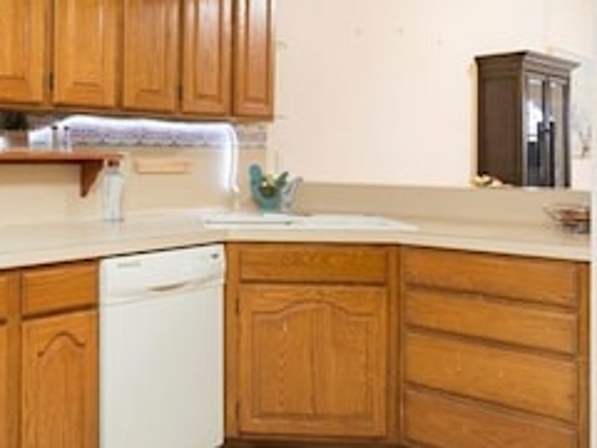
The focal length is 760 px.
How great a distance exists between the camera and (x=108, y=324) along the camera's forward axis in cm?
253

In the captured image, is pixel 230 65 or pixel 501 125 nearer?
pixel 230 65

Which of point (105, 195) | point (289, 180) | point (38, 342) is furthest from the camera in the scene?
point (289, 180)

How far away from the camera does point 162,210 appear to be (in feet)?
11.6

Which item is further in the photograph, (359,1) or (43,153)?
(359,1)

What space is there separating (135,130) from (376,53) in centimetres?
215

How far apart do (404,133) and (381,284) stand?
7.83 feet

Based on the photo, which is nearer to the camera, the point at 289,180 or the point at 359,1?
the point at 289,180

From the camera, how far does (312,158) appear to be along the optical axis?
4.40 m

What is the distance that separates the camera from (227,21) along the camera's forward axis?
344 centimetres

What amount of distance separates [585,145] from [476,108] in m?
1.52

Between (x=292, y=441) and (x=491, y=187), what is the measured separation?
4.78ft

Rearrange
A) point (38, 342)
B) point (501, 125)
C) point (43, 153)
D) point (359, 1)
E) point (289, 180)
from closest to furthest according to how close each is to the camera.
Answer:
point (38, 342) → point (43, 153) → point (289, 180) → point (359, 1) → point (501, 125)

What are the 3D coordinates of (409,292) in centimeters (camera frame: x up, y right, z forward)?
(-25, 39, 315)

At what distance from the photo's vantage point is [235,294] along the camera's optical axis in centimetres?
307

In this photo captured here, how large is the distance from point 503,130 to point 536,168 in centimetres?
47

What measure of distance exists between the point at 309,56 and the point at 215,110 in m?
1.14

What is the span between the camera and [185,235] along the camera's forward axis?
2.84 meters

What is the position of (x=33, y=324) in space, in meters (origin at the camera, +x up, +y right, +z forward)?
(-0.32, -0.82, 2.27)

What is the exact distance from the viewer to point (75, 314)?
2412 millimetres

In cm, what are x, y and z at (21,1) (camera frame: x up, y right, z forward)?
(79, -97, 248)

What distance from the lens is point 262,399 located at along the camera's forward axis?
3.15 metres

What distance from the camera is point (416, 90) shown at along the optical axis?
17.8ft
